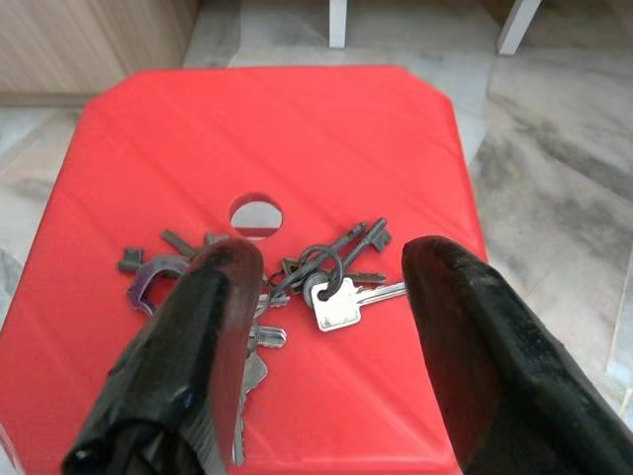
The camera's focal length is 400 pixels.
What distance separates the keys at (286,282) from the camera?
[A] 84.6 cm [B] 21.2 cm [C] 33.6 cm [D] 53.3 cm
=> B
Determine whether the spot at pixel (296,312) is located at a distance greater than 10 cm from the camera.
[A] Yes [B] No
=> A
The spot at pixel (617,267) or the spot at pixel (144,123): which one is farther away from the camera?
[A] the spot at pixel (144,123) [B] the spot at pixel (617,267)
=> B
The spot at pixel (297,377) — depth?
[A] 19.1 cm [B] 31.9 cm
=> A
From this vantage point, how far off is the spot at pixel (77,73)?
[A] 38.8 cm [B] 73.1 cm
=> B
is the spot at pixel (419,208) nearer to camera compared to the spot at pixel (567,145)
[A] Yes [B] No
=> A
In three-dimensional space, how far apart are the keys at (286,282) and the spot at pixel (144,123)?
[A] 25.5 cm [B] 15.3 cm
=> B
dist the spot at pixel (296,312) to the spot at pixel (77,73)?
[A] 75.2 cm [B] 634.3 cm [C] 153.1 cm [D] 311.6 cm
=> A
